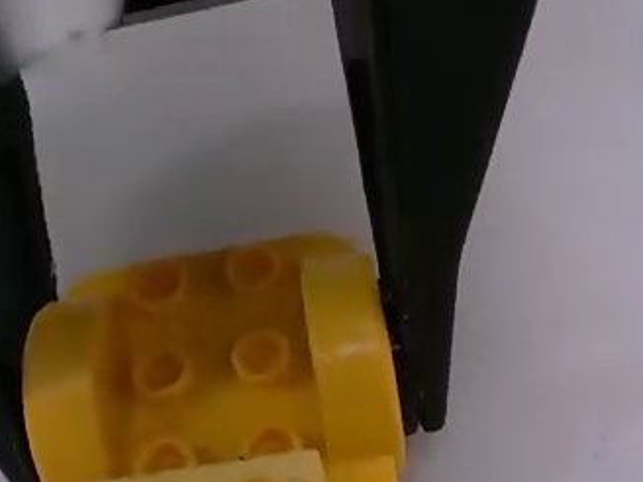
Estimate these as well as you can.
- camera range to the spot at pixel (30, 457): 11.7 cm.
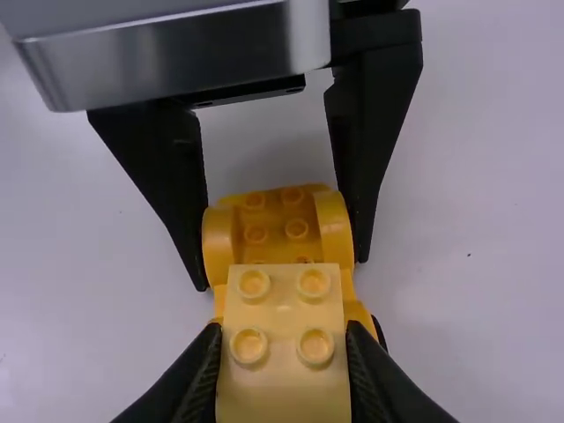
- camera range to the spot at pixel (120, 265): 16.0 cm.
